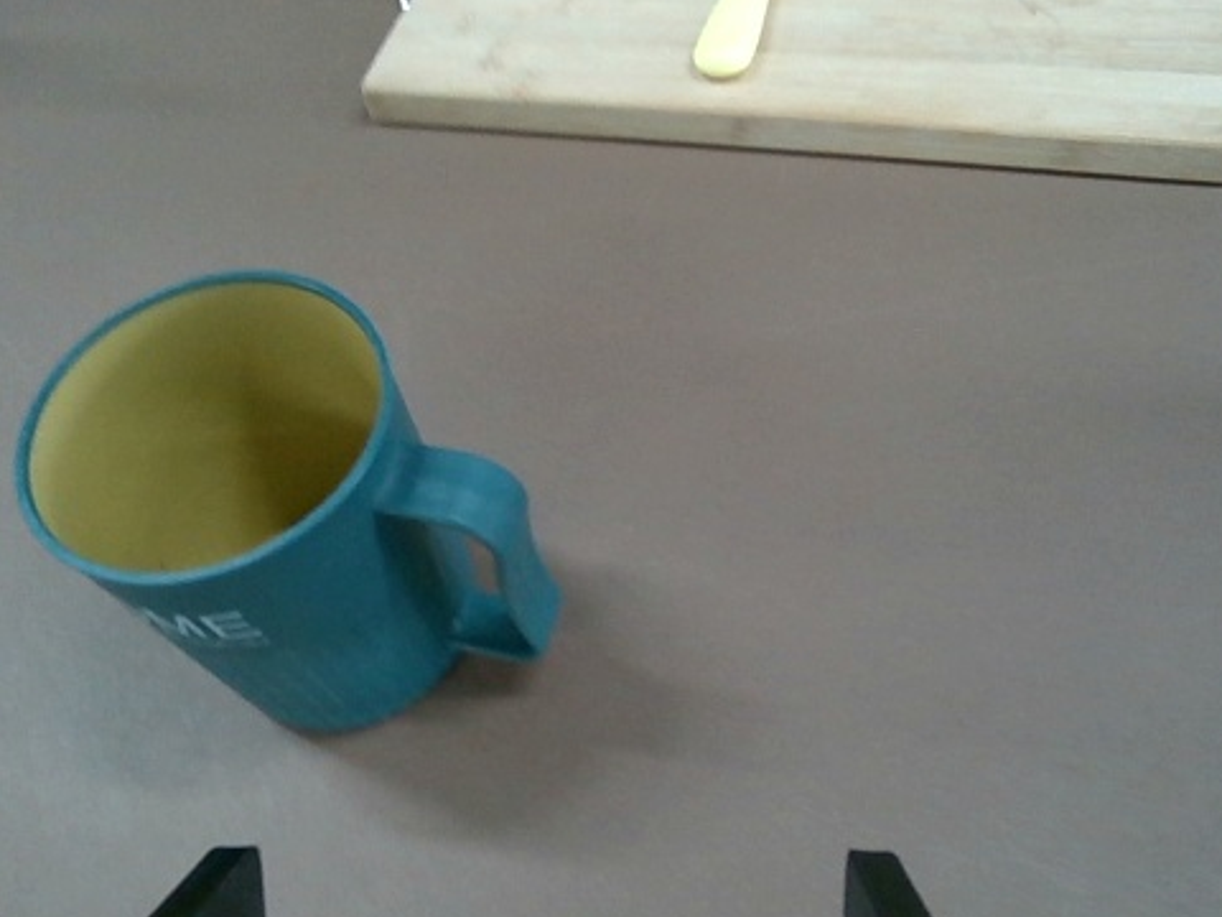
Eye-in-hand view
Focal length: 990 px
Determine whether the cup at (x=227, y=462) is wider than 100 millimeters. no
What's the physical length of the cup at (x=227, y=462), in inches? 4.8 inches
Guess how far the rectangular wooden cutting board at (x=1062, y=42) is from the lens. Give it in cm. 36.2 centimeters
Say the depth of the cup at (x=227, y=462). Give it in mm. 269 millimeters
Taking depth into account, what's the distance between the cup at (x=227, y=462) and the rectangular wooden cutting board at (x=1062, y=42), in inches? 13.0 inches
